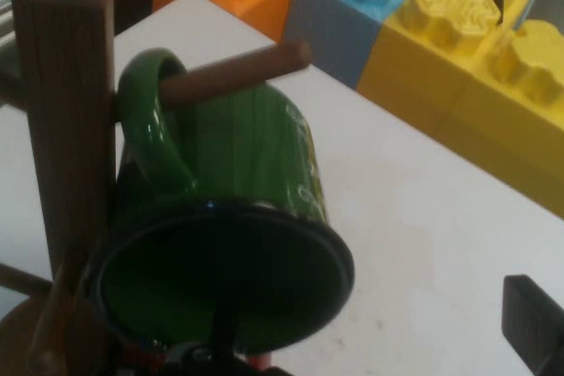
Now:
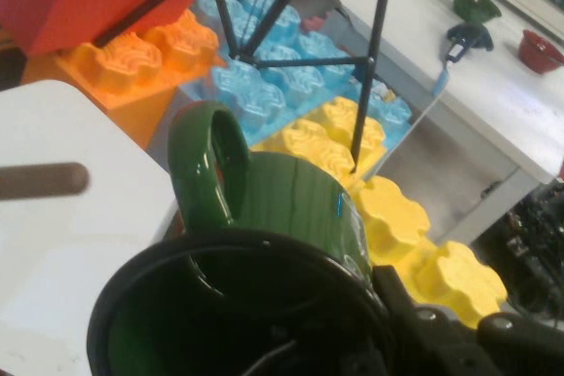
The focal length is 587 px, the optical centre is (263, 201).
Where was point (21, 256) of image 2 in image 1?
hidden
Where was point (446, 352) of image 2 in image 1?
on the gripper
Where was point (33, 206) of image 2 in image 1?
hidden
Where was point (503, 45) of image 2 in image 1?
out of view
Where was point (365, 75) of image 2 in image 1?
out of view
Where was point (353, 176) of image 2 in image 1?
[500, 27]
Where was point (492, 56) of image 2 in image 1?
out of view
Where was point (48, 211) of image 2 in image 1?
hidden
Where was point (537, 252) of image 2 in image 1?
out of view
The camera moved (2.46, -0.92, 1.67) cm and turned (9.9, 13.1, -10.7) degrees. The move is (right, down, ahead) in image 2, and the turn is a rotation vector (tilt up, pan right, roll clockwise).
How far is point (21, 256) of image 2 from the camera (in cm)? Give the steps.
Match in image 1: hidden, so can't triangulate
Depth ≈ 49.1 cm
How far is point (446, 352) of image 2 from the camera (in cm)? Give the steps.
Match in image 1: it moves with the camera, so can't triangulate
Depth ≈ 11.4 cm
